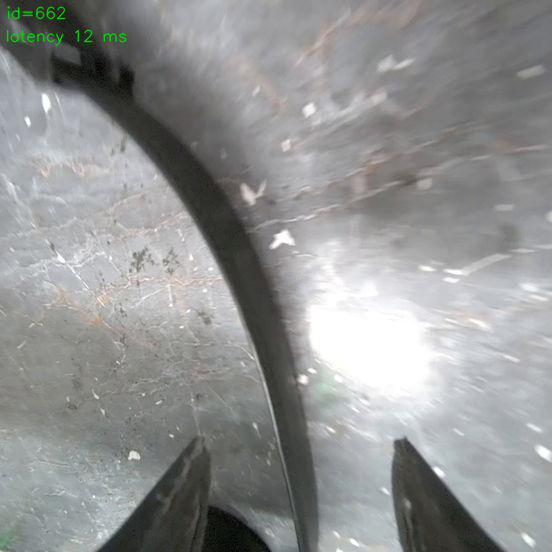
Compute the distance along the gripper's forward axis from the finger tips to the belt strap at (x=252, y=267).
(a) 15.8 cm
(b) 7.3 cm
b
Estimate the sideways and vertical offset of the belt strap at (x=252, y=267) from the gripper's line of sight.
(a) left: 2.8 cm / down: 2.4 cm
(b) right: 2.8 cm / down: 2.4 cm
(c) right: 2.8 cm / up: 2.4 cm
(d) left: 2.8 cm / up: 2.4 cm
d
